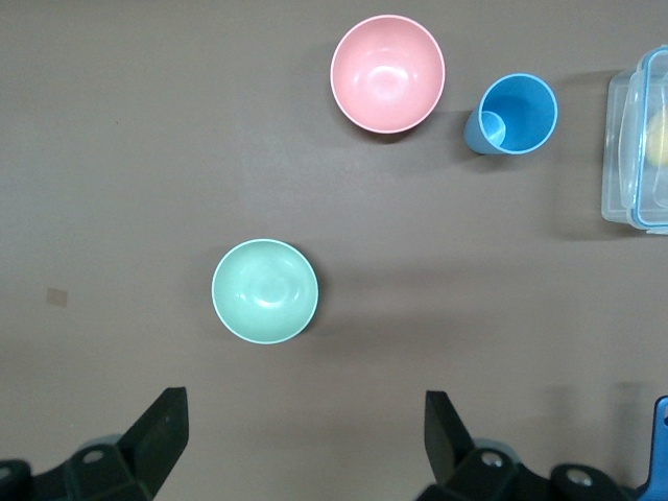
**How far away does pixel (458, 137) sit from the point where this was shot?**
0.533 m

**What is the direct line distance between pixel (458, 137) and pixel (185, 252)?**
0.403 m

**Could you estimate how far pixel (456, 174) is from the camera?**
0.538 m

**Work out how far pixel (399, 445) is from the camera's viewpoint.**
0.582 m

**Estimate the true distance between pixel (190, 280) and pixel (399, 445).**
0.381 m

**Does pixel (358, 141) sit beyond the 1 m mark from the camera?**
no

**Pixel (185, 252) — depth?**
0.560 m

